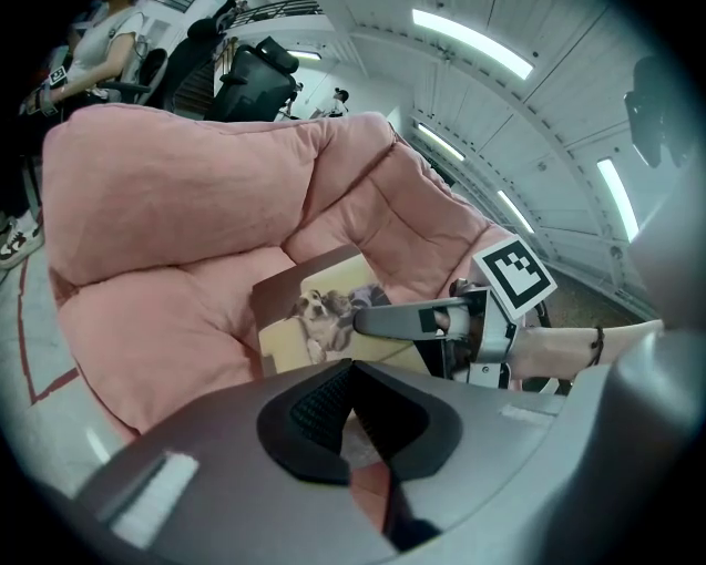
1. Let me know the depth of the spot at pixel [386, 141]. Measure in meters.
About 0.383 meters
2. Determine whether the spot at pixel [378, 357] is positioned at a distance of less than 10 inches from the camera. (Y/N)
Y
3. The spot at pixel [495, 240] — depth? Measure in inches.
About 15.6 inches
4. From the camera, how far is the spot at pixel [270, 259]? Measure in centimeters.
About 29.2 centimeters
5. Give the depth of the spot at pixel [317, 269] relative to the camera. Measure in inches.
About 7.5 inches
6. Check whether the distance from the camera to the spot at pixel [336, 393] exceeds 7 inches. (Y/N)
N
